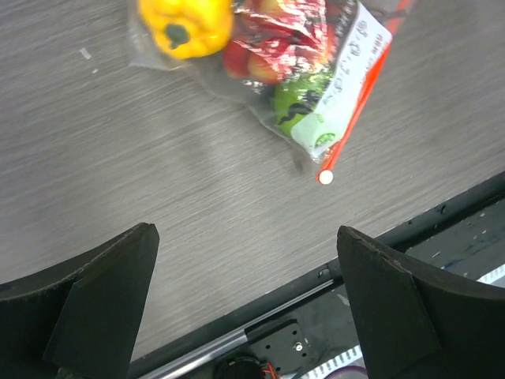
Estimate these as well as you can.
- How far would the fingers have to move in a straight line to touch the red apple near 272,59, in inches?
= 6.8
